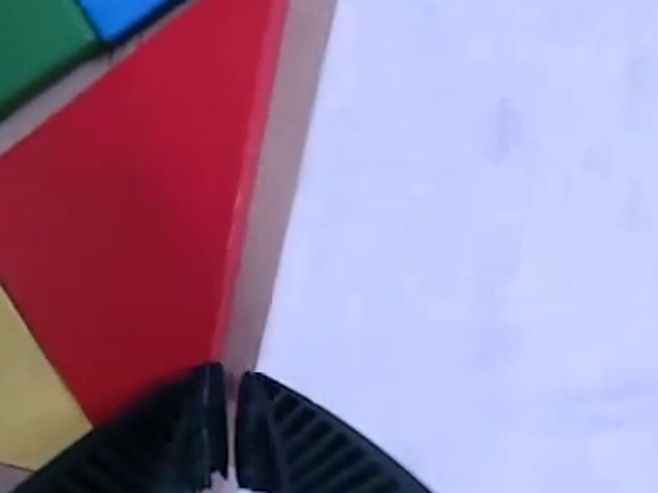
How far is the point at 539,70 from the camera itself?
127 millimetres

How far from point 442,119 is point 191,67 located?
41 millimetres

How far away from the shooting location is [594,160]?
0.129 meters

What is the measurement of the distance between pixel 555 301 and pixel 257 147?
0.187ft

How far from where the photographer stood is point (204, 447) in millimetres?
118

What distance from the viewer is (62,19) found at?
11.8 centimetres

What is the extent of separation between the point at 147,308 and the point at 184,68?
3.9 cm

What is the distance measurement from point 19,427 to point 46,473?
0.039 m

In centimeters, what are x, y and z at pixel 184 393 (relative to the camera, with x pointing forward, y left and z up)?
(12.0, 2.3, -2.3)

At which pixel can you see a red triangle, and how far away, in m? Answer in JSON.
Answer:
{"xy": [133, 201], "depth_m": 0.122}

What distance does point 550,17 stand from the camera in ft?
0.410

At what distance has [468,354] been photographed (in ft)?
0.446

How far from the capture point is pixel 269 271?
0.419 feet

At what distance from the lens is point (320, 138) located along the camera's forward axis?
0.420 feet

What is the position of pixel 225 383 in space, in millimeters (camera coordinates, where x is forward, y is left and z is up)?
(130, 18, -24)
